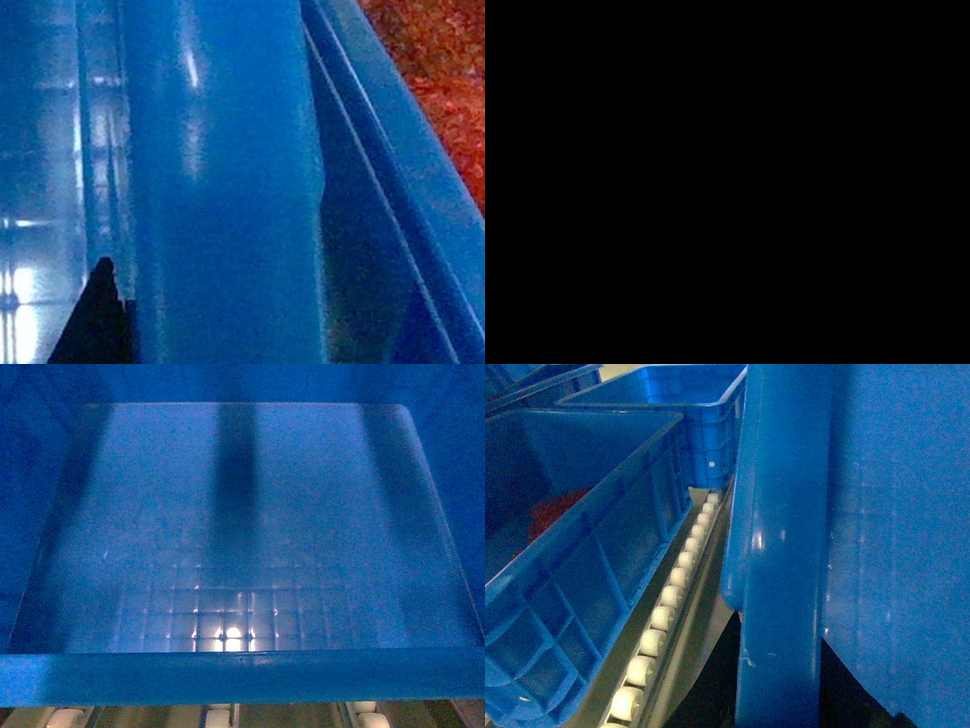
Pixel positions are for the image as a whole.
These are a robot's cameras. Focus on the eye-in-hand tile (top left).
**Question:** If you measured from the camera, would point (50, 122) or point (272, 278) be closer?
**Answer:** Point (272, 278).

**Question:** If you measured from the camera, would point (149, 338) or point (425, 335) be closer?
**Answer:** Point (149, 338).

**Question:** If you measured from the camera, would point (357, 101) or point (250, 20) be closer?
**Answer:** Point (250, 20).

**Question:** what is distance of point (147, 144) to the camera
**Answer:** 6.6cm.

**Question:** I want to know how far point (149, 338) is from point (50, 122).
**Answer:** 16.9cm.

